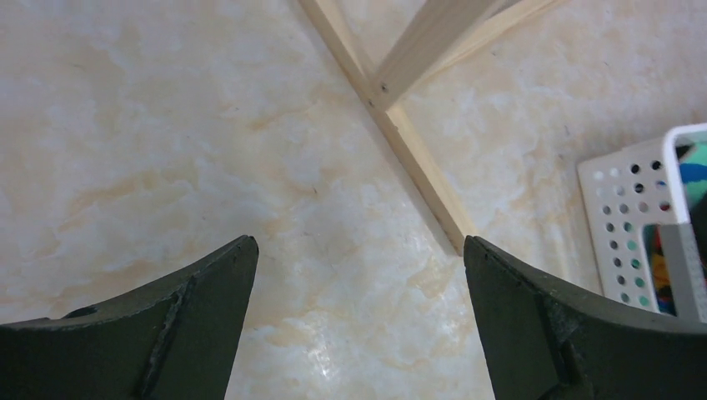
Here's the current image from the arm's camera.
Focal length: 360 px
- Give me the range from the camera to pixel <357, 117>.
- 271 mm
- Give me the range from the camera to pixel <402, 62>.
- 204 mm
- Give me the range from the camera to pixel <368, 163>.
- 269 mm
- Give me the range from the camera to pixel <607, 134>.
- 339 mm
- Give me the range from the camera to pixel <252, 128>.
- 249 mm
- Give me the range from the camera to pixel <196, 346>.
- 95 mm
